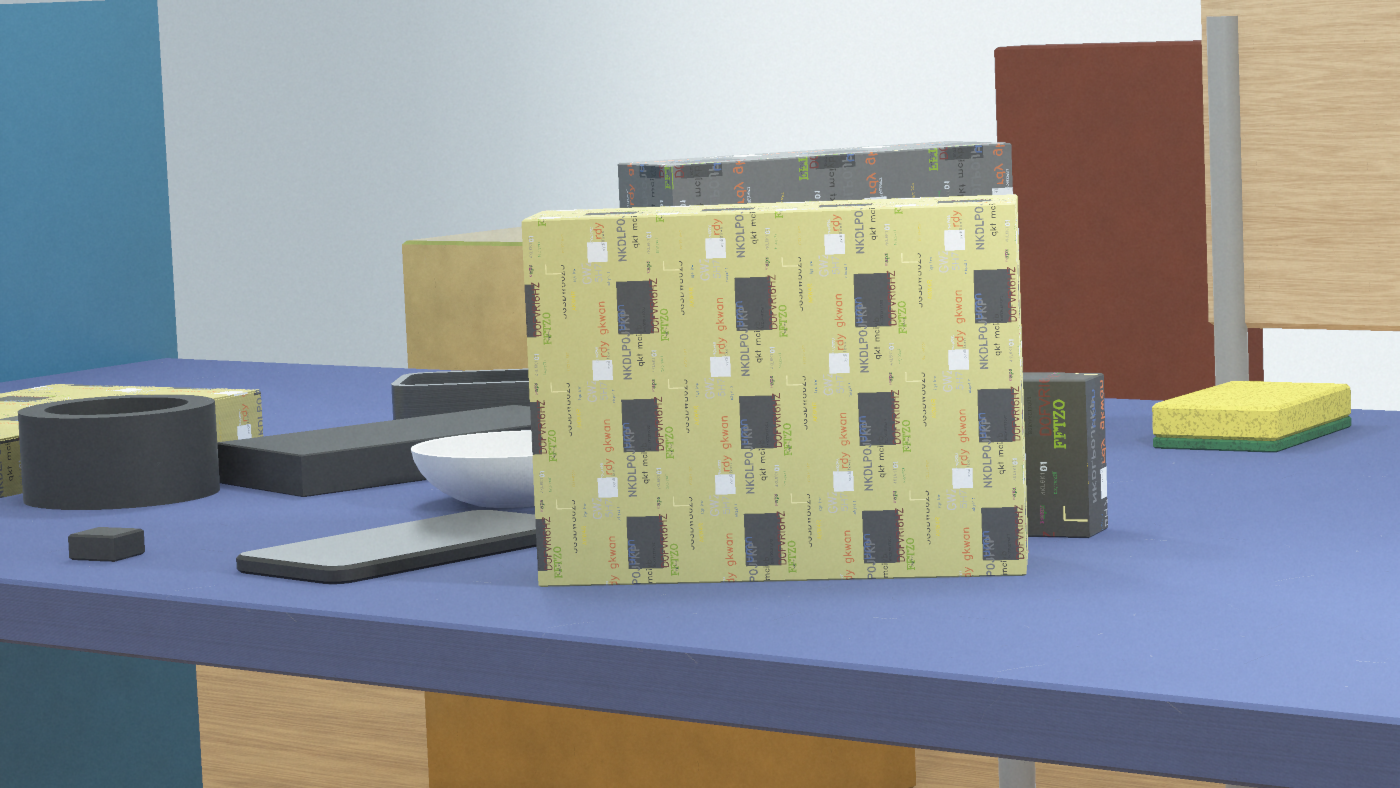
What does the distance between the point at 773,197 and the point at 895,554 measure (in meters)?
0.435

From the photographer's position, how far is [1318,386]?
1.966m

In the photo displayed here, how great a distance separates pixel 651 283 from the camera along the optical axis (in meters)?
1.533

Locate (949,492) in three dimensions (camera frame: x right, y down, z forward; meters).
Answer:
(0.107, 0.042, 1.531)

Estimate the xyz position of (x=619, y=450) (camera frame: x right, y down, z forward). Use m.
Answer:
(-0.035, 0.024, 1.543)

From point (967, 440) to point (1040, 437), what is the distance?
109 mm

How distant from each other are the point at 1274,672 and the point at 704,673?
0.745 ft

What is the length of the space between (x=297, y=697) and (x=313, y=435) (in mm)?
2570

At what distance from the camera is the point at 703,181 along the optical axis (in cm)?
191.1

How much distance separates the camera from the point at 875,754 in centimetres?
376.6

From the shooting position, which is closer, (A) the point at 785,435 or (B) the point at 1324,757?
(B) the point at 1324,757

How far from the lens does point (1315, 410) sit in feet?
6.327

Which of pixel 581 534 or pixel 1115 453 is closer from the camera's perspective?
pixel 581 534

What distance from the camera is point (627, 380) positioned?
153.9cm

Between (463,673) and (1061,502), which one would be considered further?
(1061,502)

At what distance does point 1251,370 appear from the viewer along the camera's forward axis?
478.4 cm

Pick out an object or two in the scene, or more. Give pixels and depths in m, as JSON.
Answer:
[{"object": "phone", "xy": [394, 548], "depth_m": 1.627}, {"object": "block", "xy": [106, 544], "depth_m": 1.675}]

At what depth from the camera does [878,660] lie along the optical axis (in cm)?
135.5
